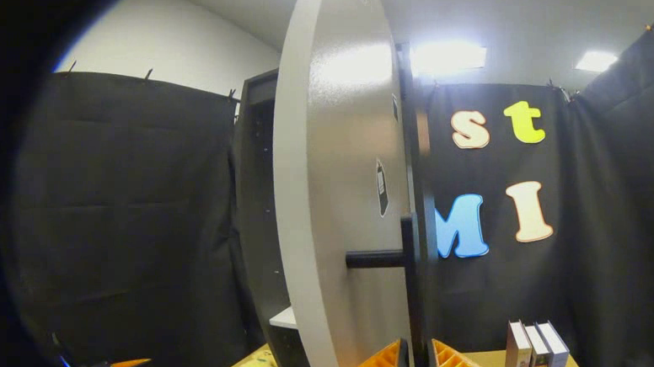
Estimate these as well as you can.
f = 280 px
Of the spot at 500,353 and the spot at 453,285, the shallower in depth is the spot at 500,353.
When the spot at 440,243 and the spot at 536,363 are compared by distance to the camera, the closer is the spot at 536,363.
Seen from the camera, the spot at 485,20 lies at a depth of 1.743 metres.
